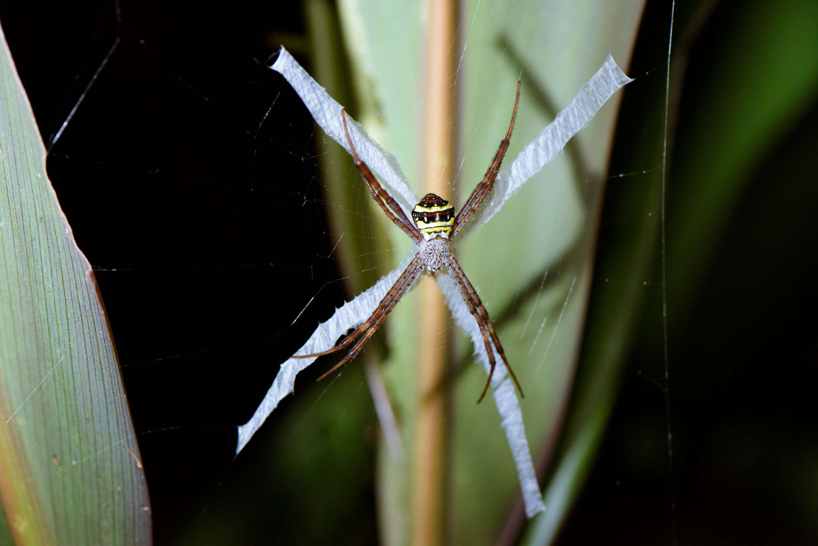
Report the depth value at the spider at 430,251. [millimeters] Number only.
74

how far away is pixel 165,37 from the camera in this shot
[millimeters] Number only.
46

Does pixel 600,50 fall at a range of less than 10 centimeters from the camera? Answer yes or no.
yes

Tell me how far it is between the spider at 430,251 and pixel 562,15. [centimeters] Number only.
3.4

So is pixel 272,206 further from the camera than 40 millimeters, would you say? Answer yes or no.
yes

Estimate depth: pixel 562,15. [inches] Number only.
2.3

